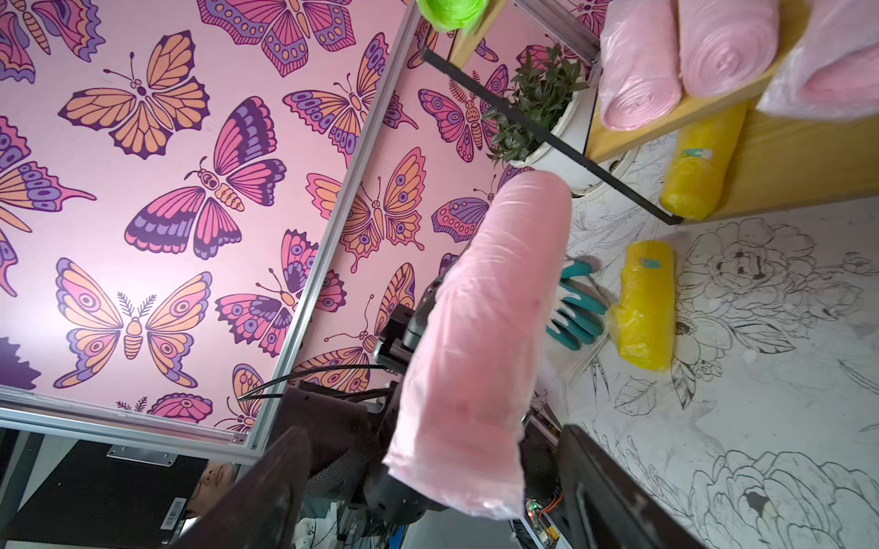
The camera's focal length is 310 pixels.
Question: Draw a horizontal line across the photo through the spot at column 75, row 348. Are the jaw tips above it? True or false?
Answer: False.

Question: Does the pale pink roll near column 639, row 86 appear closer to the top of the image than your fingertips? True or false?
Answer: True.

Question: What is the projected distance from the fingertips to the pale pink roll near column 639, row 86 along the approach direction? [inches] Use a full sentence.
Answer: Looking down the gripper's axis, the fingertips are behind the pale pink roll near column 639, row 86 by 8.5 inches.

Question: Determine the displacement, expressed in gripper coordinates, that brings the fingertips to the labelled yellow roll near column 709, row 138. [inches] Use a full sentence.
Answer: Move 11.9 inches to the right, 2.2 inches up and 11.9 inches forward.

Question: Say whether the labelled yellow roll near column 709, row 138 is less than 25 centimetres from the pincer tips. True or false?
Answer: false

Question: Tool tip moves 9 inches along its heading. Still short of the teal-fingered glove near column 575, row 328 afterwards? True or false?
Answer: true

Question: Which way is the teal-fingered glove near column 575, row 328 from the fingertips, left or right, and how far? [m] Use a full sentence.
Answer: With respect to the gripper tips, the lateral displacement of the teal-fingered glove near column 575, row 328 is 0.206 metres to the right.

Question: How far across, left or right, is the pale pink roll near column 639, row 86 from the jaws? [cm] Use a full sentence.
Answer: For the fingers to line up with the pale pink roll near column 639, row 86, the hand should shift 16.1 centimetres to the right.

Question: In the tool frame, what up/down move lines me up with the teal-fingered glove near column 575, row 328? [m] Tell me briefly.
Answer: It's 0.184 metres down.

